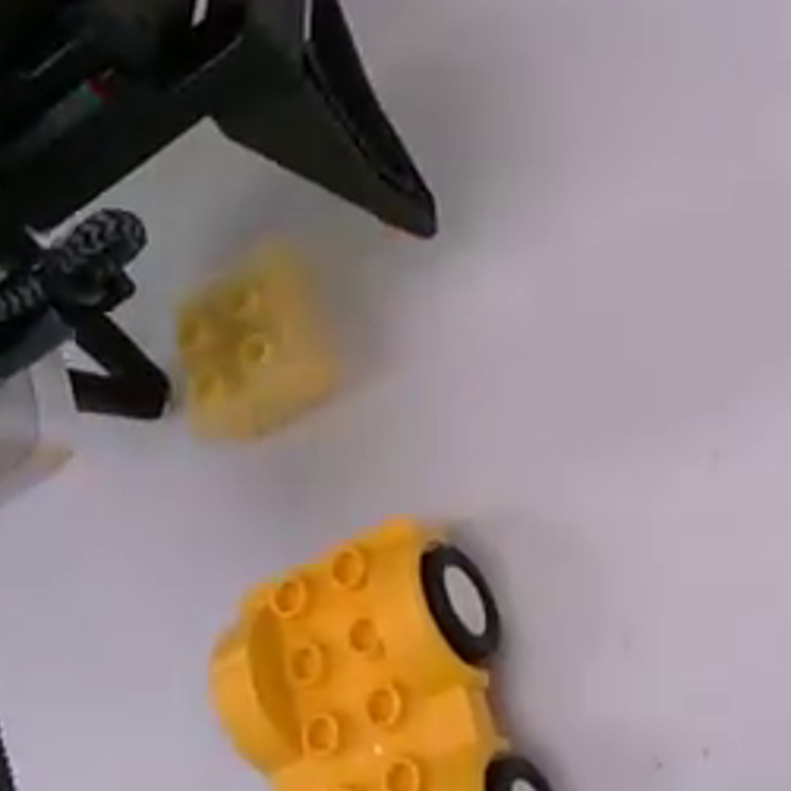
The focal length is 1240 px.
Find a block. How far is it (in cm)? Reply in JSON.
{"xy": [259, 363], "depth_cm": 31.7}
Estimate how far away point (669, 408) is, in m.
0.29
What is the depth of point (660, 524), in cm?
28.1
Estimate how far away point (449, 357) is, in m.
0.32
